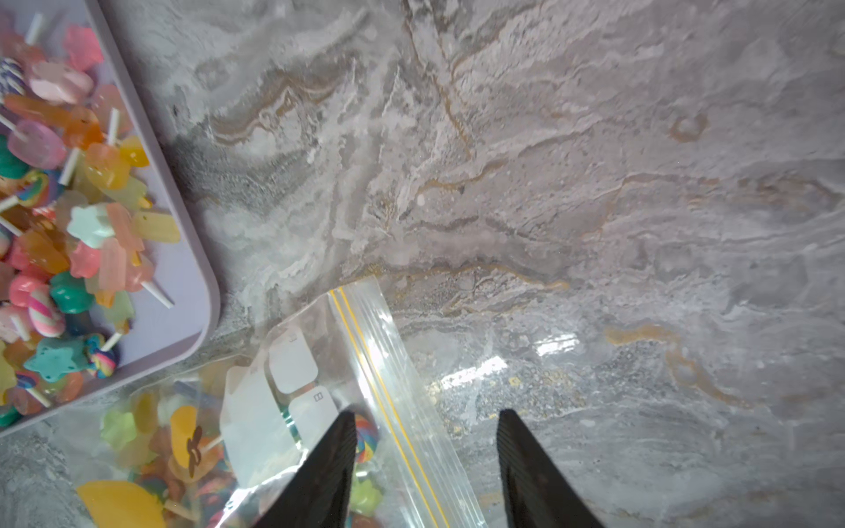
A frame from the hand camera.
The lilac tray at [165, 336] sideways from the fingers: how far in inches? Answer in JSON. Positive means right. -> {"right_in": -6.3}
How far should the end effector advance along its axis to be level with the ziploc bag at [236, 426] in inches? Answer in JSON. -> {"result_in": 1.2}
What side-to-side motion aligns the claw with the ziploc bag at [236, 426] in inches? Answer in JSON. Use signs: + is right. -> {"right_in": -3.5}
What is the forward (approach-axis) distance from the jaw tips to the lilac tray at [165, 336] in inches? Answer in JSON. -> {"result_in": 3.1}
